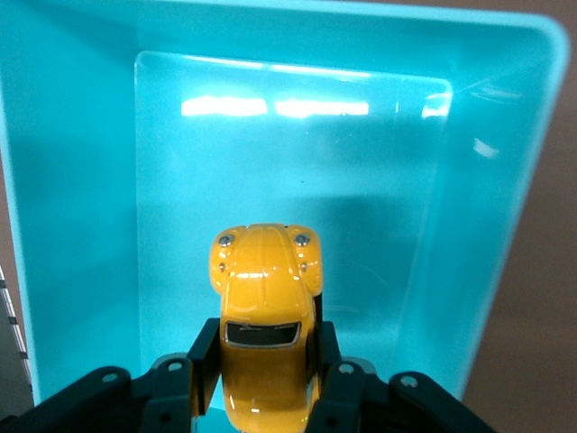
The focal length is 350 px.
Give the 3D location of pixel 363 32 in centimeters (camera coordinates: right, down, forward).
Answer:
(3.3, -8.5, 15.6)

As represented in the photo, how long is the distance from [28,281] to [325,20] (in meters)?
0.210

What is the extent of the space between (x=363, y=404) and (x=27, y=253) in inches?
7.71

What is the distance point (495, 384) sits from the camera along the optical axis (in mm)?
277

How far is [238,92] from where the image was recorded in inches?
9.70

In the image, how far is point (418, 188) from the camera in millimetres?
241

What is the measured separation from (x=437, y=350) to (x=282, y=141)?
168 mm

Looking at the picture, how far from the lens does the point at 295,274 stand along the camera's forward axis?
13.8 cm

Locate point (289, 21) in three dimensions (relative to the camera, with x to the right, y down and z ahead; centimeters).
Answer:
(-0.1, -8.8, 15.3)

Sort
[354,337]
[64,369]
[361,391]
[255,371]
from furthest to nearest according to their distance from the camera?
1. [354,337]
2. [64,369]
3. [255,371]
4. [361,391]

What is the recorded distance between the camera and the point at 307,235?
14.7cm

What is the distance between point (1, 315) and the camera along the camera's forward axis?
1.070 feet

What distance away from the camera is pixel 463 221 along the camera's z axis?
0.191 meters

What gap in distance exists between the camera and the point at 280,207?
0.864 feet

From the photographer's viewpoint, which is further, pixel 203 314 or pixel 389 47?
pixel 203 314

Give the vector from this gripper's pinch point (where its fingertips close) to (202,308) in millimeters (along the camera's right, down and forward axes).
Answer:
(-66, 13, 134)

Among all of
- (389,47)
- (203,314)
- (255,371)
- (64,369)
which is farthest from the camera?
(203,314)

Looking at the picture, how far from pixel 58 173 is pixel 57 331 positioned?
0.334ft

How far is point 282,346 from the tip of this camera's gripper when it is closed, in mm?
37

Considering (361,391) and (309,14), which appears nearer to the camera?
(361,391)

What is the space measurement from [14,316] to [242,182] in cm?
26.4

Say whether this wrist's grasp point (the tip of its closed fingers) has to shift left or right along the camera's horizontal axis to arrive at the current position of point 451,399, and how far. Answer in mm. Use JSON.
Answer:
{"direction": "right", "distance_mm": 57}

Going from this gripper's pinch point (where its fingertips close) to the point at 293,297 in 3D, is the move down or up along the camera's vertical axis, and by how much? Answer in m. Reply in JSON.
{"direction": "up", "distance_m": 0.032}

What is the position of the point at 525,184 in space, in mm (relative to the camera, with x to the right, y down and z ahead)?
(96, -15, 143)

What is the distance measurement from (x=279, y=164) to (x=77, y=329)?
0.182 metres

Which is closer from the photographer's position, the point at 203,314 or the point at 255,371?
the point at 255,371

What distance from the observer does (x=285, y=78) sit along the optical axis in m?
0.239
